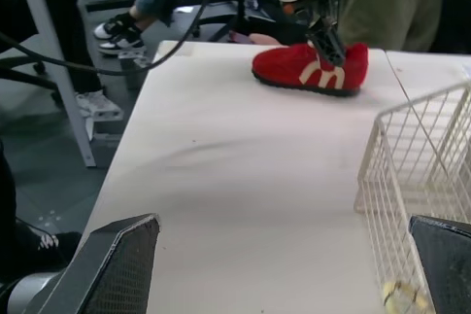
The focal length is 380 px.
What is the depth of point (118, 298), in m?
0.074
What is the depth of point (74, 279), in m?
0.066
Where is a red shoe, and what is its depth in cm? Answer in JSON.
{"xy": [285, 67], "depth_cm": 52.0}
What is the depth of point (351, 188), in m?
0.387
